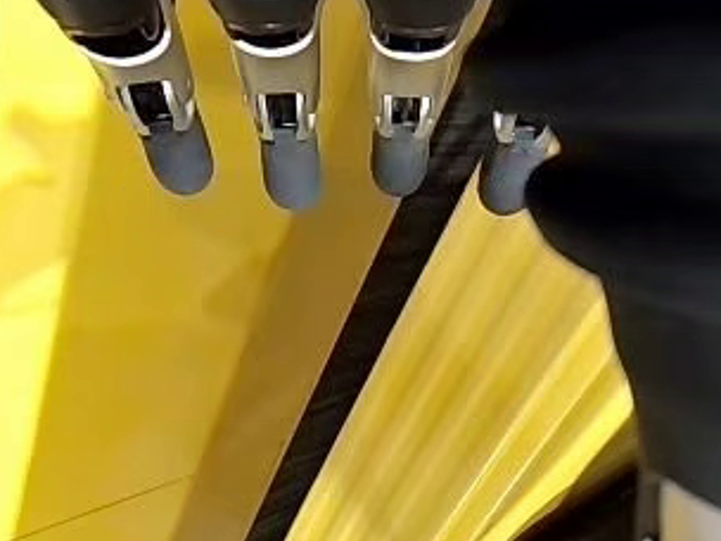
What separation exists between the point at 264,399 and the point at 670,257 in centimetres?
79.2

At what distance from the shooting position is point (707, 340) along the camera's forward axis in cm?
6.4

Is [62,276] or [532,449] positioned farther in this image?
[62,276]

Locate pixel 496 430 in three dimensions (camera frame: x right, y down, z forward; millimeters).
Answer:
(35, 42, 190)

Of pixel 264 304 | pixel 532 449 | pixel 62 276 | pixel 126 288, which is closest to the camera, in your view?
pixel 532 449

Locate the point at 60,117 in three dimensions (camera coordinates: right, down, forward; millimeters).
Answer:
(-187, -94, 471)

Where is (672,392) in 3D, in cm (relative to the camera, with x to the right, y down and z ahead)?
(3.0, 1.2, 7.2)

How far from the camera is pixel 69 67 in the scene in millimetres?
456

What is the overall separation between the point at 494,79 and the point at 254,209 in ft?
1.91

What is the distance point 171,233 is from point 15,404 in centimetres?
18.5

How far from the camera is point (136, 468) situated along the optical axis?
733mm

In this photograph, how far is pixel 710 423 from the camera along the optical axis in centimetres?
7.0

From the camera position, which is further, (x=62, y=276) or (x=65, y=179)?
(x=62, y=276)

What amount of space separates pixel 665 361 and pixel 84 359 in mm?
593

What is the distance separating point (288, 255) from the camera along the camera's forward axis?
0.71 metres

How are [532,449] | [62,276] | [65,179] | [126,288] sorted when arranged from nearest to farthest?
[532,449] → [65,179] → [62,276] → [126,288]

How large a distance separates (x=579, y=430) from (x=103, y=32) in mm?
172

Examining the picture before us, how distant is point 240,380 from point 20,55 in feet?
1.37

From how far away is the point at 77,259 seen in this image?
541mm

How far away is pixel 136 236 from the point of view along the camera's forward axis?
22.28 inches

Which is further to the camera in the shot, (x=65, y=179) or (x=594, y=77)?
(x=65, y=179)

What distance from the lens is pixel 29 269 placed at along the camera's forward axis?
51.7cm

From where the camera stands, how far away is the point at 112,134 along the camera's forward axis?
504mm
